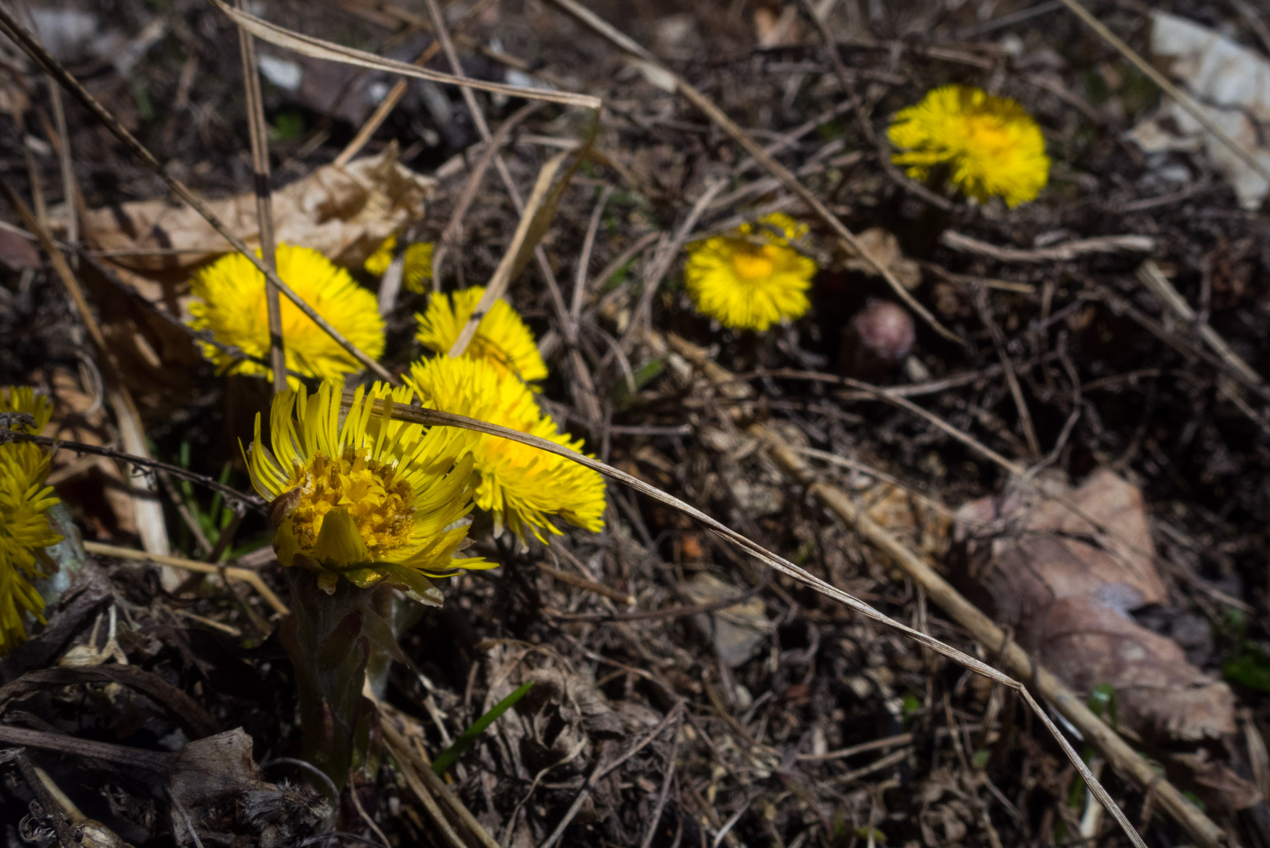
**Width of the flower center with stamens at pixel (353, 496) greater than 2.3 centimeters?
A. No
B. Yes**
A.

**Across, is the blurred yellow flower at pixel (363, 489) bigger than 1.2 centimeters?
A. No
B. Yes**
B.

**how wide would u say the dry grass blade at pixel (524, 235) is
In cm, please.**
0.4 centimeters

**Estimate the camera's range to the flower center with stamens at pixel (353, 496).
A. 6.2 centimeters
B. 3.0 centimeters
C. 4.3 centimeters
D. 9.0 centimeters**
D.

**what is distance of the blurred yellow flower at pixel (363, 489) to the camera
A. 4.8 centimeters
B. 9.0 centimeters**
B.

